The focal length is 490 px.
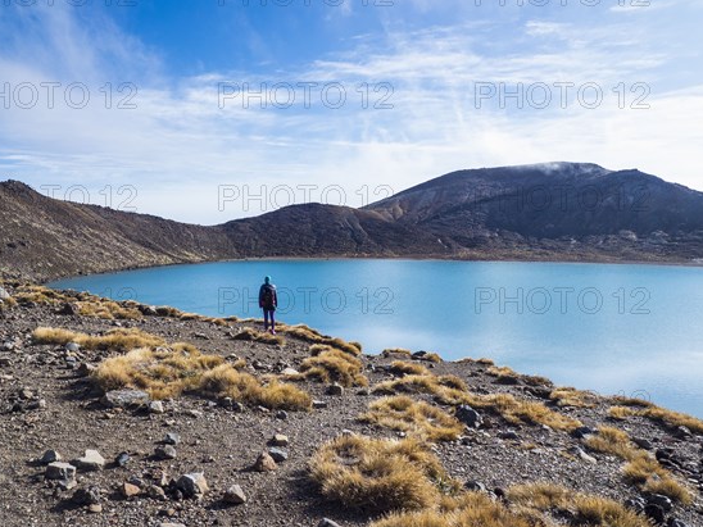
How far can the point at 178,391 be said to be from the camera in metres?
9.18

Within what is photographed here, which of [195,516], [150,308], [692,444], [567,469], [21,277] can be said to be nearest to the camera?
[195,516]

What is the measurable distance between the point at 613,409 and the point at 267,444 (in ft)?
34.0

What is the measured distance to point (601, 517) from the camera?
5.61 m

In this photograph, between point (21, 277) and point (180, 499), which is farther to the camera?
point (21, 277)

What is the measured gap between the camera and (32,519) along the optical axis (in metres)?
4.58

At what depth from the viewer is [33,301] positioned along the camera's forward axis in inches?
715

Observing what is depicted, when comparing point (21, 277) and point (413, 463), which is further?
point (21, 277)

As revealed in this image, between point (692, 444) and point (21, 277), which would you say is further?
point (21, 277)

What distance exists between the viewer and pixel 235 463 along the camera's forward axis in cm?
649

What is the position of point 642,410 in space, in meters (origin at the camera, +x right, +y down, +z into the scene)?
(8.14, 4.15, 13.78)

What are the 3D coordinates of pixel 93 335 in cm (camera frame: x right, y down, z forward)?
(-717, 200, 1340)

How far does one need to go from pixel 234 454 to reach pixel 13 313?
12665mm

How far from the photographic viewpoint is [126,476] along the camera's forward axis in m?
5.65

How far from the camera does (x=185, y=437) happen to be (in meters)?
7.19

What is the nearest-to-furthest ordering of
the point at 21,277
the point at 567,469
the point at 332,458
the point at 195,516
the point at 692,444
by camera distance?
the point at 195,516 < the point at 332,458 < the point at 567,469 < the point at 692,444 < the point at 21,277

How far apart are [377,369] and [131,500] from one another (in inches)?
433

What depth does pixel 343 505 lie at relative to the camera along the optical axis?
550cm

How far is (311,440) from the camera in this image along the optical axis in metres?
7.72

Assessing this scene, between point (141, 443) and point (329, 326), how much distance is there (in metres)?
28.3

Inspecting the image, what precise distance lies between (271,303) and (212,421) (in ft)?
35.1

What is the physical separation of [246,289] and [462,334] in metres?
32.8

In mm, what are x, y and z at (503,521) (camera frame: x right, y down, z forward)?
(1591, 2705, 5122)
